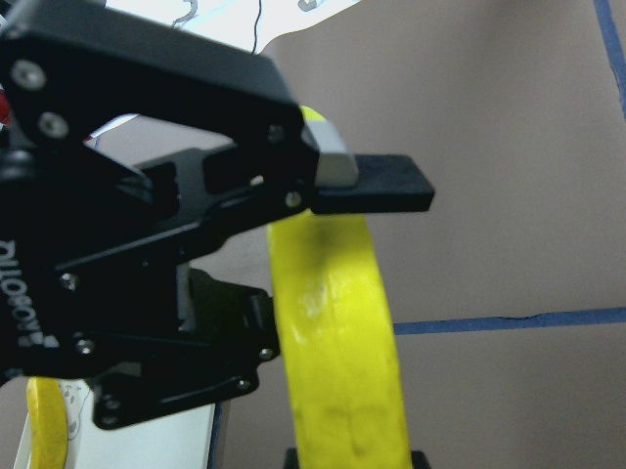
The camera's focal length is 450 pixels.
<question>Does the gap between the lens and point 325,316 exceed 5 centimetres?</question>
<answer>Yep</answer>
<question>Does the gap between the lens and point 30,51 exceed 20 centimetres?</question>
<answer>Nope</answer>
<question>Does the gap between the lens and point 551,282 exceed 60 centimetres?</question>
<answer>Nope</answer>
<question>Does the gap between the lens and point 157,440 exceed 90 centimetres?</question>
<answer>Nope</answer>
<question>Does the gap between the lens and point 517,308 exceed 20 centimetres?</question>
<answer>Yep</answer>
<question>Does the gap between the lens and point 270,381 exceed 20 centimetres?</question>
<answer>Yep</answer>
